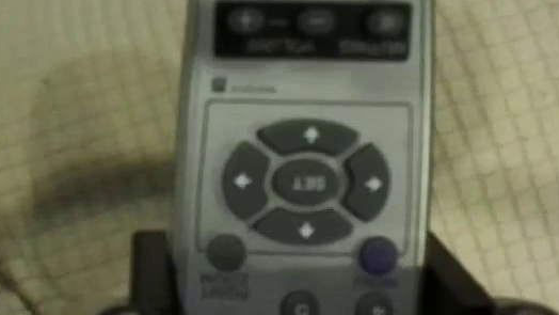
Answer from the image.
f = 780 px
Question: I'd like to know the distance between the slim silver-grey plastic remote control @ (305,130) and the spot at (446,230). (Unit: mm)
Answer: 97 mm.

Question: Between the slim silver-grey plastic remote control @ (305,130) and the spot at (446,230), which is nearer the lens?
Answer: The slim silver-grey plastic remote control @ (305,130).

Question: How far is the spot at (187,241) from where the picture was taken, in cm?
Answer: 14.5 cm.

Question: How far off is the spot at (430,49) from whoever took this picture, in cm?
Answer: 14.8 cm.

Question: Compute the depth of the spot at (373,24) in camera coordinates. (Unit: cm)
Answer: 14.5 cm.

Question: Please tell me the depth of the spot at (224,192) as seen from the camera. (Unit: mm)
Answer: 144 mm.

